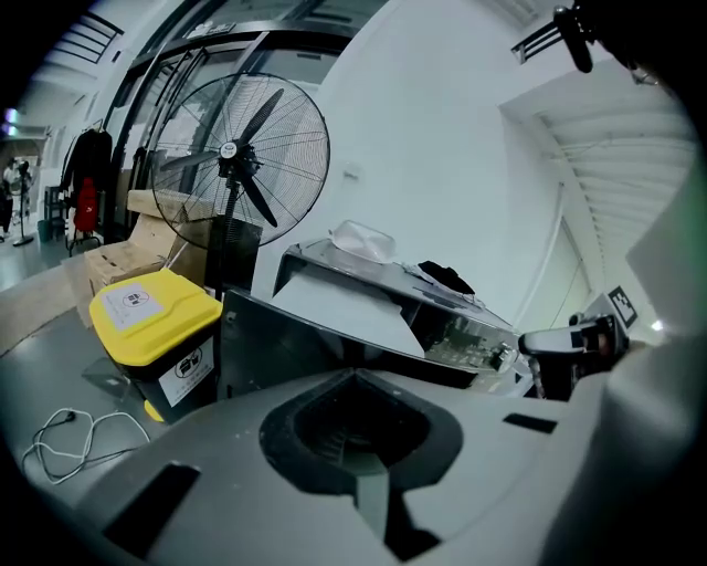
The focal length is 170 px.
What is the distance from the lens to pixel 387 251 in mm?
449

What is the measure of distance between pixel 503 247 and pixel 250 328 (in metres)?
1.595

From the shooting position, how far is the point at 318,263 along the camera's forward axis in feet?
0.754

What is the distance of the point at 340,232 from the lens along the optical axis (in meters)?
0.428

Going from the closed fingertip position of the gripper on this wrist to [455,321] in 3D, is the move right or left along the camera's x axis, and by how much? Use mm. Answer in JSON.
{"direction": "right", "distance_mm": 155}

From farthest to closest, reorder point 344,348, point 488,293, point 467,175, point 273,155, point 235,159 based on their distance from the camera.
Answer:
point 488,293 → point 467,175 → point 273,155 → point 235,159 → point 344,348

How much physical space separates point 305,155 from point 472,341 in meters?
0.849

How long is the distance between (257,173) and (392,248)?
662 mm

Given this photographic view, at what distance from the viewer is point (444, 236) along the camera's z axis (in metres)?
0.973

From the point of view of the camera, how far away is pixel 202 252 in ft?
3.132

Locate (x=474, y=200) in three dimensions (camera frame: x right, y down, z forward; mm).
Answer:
(818, -572, 910)

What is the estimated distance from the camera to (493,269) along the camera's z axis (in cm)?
108.5

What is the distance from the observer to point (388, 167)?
82.6 cm

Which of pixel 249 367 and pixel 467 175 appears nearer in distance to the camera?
pixel 249 367

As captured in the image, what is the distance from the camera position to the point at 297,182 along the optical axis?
2.059 feet

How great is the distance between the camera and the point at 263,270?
943 millimetres

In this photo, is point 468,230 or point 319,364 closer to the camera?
point 319,364

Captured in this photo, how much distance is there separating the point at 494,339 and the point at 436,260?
0.844m

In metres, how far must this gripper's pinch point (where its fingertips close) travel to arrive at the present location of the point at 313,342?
0.039

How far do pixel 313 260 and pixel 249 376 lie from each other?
0.163 m

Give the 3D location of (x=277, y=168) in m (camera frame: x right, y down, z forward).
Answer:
(-0.329, -0.507, 0.600)

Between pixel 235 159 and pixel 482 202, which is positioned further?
pixel 482 202

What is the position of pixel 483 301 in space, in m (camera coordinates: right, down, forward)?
(1.068, 0.135, 1.165)

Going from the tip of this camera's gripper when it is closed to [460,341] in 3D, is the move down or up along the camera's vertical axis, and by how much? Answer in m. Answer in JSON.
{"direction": "down", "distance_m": 0.044}

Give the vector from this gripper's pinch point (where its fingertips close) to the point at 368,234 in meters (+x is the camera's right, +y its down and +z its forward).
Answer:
(0.031, -0.186, 0.319)

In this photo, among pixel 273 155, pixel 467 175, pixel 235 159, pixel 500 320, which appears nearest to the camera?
pixel 500 320

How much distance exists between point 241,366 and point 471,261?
1343 millimetres
